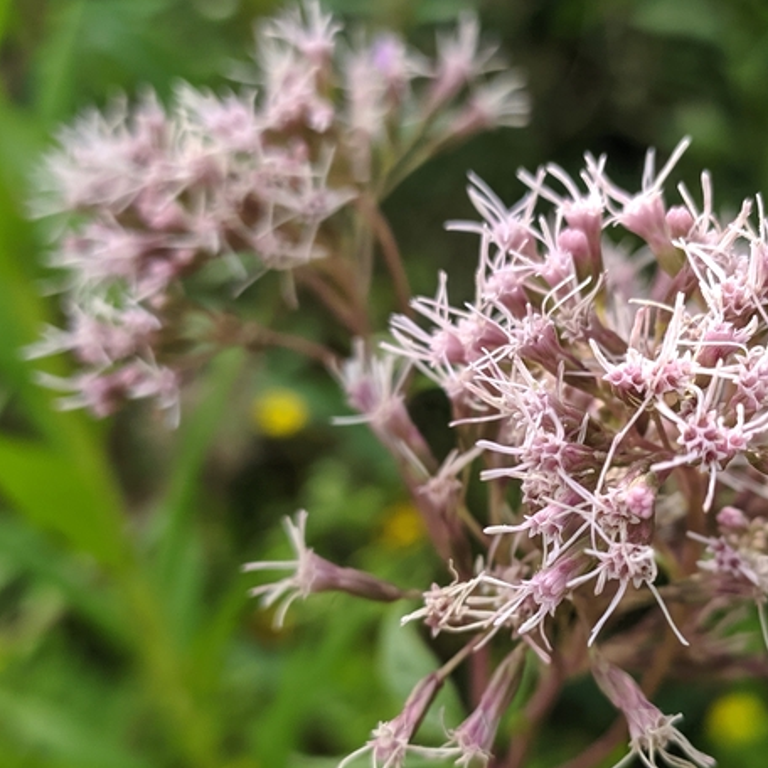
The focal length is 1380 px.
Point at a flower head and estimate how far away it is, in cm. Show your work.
Pixel: (243, 194)
Endpoints: (31, 349), (477, 29)
Apparent span = √((477 - 31)² + (349 - 29)²) = 549 px
Physical span ≈ 5.9 cm
Depth = focal length · physical span / apparent span = 1380 · 5.9 / 549 = 14.8 cm
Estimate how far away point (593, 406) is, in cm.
12.0
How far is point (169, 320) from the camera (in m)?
0.148
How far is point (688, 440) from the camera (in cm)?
11.3
